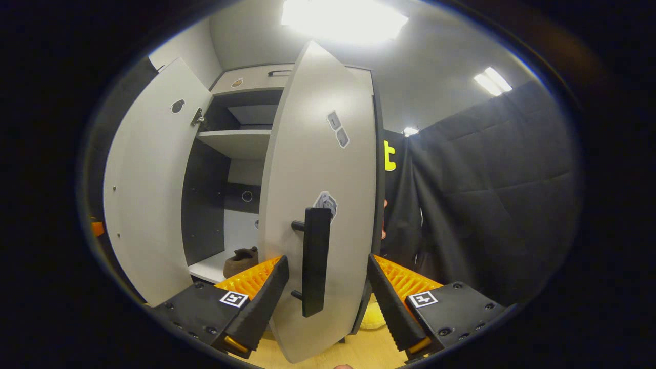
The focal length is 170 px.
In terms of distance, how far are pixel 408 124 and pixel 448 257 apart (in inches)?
48.59

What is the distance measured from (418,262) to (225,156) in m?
1.354

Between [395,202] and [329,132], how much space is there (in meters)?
1.003

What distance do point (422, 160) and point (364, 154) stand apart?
0.993m

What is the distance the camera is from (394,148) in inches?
47.53

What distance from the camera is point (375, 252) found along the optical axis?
1.038 feet

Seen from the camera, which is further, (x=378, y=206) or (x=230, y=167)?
(x=230, y=167)

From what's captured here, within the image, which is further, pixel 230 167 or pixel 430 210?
pixel 430 210

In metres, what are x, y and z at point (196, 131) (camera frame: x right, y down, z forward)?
(-0.395, -0.192, 0.343)

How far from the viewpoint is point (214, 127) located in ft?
1.430

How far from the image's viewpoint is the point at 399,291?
78 mm

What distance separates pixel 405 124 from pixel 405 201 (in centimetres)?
79.3

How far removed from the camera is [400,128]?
1.317 meters

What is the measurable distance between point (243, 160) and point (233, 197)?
0.193m

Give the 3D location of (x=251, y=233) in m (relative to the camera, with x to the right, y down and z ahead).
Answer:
(-0.324, 0.219, 0.614)

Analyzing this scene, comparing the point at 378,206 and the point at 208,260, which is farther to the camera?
the point at 208,260

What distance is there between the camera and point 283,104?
0.563 ft

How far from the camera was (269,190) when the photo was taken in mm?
156

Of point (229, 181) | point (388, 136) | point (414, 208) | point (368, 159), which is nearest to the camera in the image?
point (368, 159)

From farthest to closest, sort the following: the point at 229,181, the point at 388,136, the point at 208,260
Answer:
the point at 388,136 → the point at 229,181 → the point at 208,260

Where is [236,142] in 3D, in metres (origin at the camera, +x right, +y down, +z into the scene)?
(-0.297, -0.168, 0.448)

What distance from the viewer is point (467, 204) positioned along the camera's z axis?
648 millimetres

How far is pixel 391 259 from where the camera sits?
986 mm
